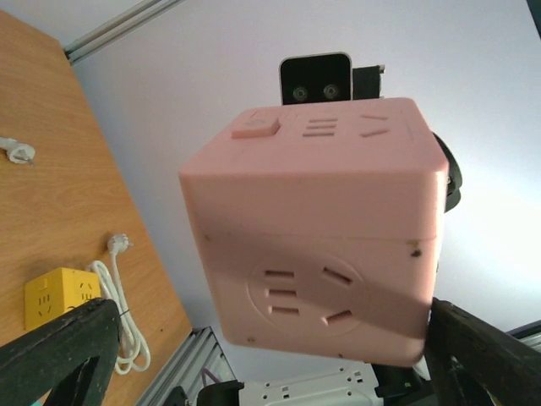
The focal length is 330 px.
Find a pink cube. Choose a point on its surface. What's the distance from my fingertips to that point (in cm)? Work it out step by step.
Where the fingertips would meet: pixel (270, 317), depth ≈ 9.5 cm
Pink cube: pixel (316, 200), depth ≈ 7.1 cm
Ahead = object depth − fingertip depth = 7.1 − 9.5 = -2.4 cm
Right of the fingertips ≈ 1.0 cm
Down from the fingertips ≈ -3.4 cm
Straight-line distance = √(ahead² + right² + down²) = √((-2.4)² + 1.0² + (-3.4)²) = 4.3 cm
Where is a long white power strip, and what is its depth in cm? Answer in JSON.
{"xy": [133, 342], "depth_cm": 49.7}
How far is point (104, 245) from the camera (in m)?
0.574
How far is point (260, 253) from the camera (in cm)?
8.0
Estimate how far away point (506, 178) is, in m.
0.693
